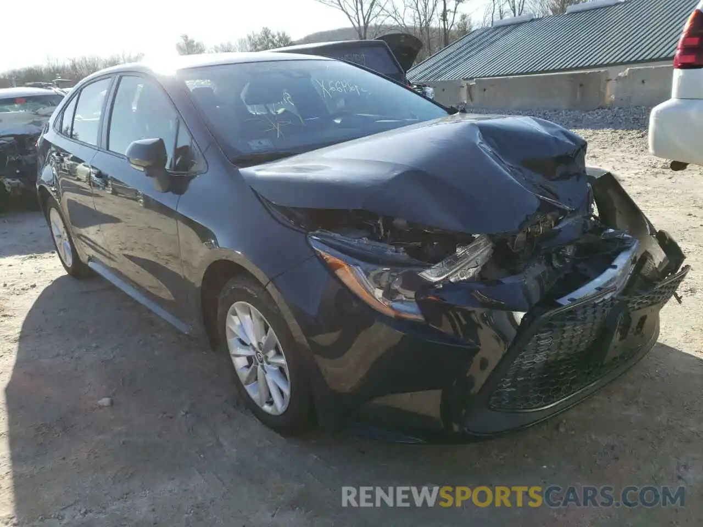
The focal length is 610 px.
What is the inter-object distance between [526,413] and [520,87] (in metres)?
14.2

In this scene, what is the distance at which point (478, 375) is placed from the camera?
6.84 feet

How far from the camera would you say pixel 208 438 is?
286 cm

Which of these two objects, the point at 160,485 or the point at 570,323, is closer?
the point at 570,323

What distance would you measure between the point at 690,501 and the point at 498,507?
27.5 inches

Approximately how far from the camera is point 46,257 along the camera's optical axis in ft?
20.3

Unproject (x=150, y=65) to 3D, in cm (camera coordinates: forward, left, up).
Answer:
(355, 118, 116)

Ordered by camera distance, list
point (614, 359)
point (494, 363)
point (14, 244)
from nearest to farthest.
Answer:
point (494, 363), point (614, 359), point (14, 244)

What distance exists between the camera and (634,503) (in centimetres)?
227

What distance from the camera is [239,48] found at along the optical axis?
49.0 meters

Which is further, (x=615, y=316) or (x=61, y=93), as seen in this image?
(x=61, y=93)

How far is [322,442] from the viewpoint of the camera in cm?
275

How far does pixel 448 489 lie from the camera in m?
2.42

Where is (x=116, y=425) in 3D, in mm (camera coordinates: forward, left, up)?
(3031, 1178, -813)

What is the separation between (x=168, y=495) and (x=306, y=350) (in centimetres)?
85

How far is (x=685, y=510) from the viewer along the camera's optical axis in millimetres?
2211

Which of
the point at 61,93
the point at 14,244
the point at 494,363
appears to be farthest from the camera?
the point at 61,93

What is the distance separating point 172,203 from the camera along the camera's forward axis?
3041 millimetres

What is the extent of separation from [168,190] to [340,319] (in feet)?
4.46

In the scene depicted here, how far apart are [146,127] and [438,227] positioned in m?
2.08

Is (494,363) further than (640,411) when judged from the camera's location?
No

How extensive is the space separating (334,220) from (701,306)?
2628mm

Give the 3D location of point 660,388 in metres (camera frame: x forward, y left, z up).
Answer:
(2.96, -1.51, -0.61)
